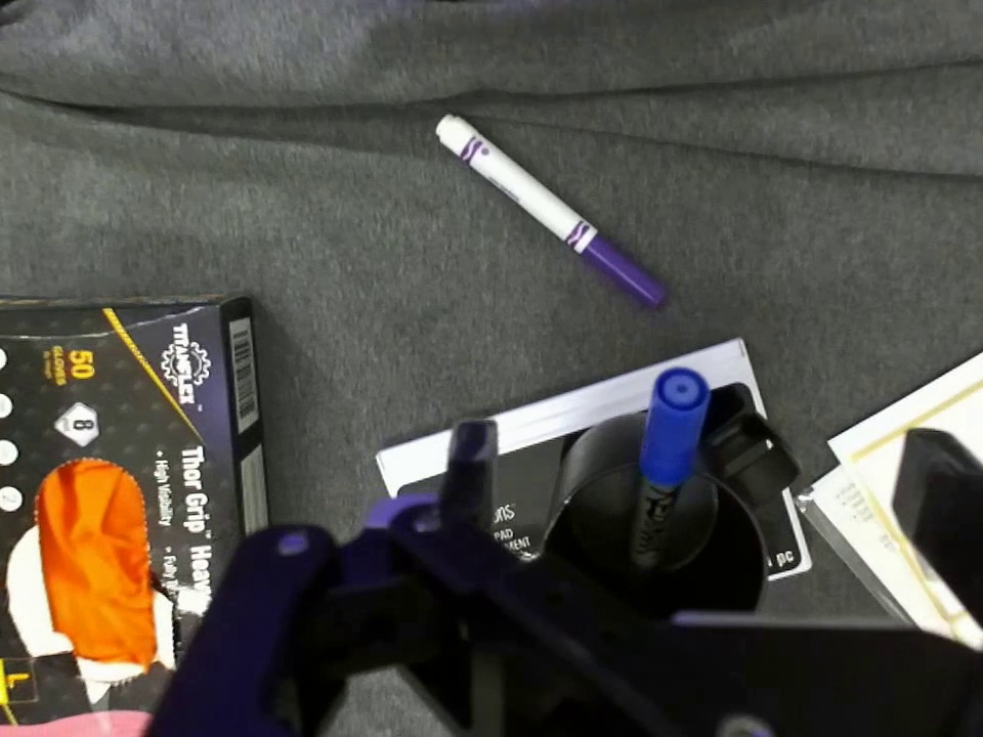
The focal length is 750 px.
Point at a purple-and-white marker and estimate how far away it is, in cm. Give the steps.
Location: (551, 209)
Edge pixels: (440, 120), (661, 303)
Span in pixels = √((661 - 440)² + (303 - 120)²) = 287 px
True span ≈ 13.8 cm
Distance from the camera = focal length × true span / span in pixels = 750 × 13.8 / 287 = 36.1 cm
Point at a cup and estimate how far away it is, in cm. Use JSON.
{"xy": [725, 549], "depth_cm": 31.5}
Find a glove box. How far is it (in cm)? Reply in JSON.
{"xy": [115, 461], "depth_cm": 34.0}
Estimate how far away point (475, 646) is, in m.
0.096
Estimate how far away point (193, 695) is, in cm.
8.0
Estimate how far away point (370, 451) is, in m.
0.400
